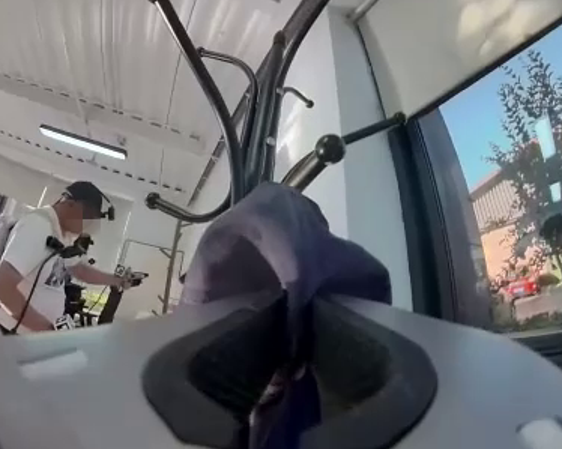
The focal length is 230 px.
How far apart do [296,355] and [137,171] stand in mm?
4348

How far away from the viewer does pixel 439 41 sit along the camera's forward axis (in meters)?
0.445

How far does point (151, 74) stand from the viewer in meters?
1.626

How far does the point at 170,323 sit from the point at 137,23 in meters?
2.127

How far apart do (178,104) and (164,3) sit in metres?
2.313

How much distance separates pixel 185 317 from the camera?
0.265 ft

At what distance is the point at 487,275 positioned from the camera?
413mm

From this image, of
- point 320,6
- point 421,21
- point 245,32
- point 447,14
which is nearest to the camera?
point 320,6

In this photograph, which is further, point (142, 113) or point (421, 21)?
point (142, 113)

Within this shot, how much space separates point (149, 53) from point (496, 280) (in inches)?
96.01

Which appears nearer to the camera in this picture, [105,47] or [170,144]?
[105,47]

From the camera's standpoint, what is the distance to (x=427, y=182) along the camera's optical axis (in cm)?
56.2

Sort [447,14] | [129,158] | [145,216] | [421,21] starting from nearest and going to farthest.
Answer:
[447,14] → [421,21] → [129,158] → [145,216]

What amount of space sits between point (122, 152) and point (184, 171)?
3.803ft

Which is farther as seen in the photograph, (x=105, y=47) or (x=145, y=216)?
(x=145, y=216)

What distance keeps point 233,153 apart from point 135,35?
2.034 meters

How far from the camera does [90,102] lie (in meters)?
1.956

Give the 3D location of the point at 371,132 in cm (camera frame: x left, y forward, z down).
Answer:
(-12.5, 27.8, -12.3)

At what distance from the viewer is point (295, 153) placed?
0.750 m

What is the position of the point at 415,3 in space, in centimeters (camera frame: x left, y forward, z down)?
(-50.2, 51.0, -80.2)

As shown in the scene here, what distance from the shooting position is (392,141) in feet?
2.071

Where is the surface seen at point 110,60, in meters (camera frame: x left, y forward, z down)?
(1.593, 1.453, -1.388)

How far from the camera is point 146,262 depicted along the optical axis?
11.486ft
